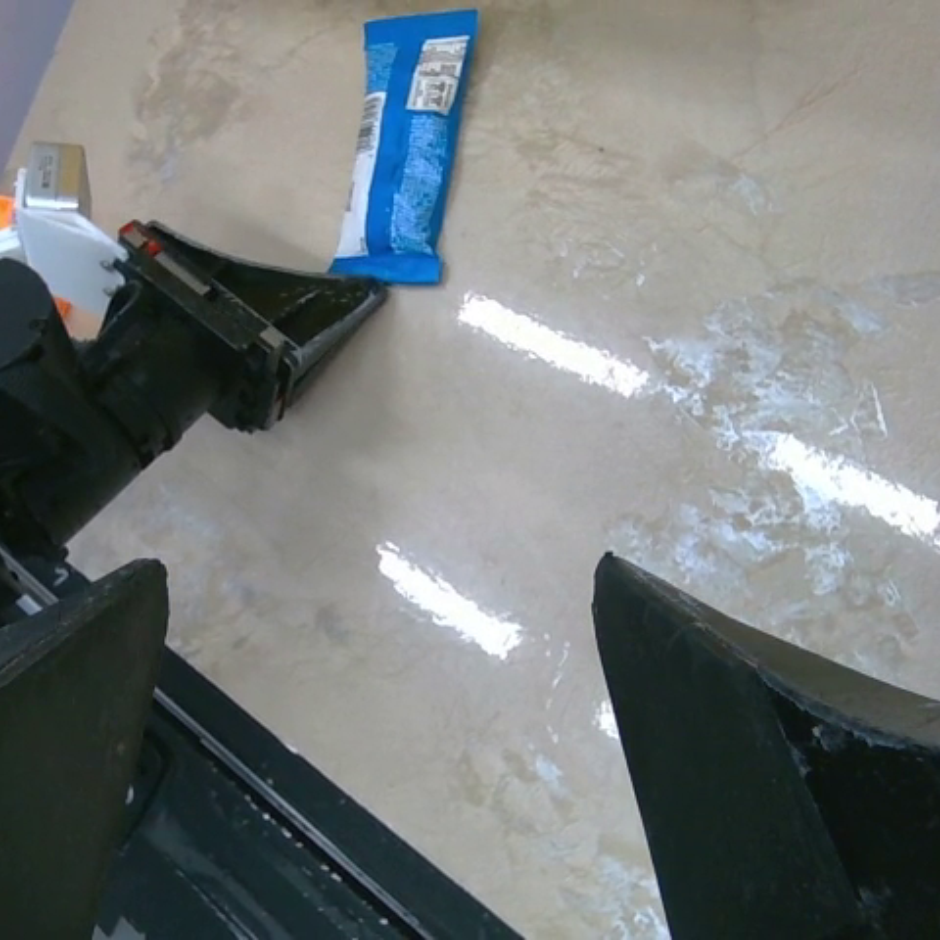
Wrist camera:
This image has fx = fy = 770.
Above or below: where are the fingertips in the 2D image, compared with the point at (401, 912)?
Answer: above
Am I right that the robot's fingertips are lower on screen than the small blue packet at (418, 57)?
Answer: yes
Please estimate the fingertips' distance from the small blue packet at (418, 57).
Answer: 34.0 cm
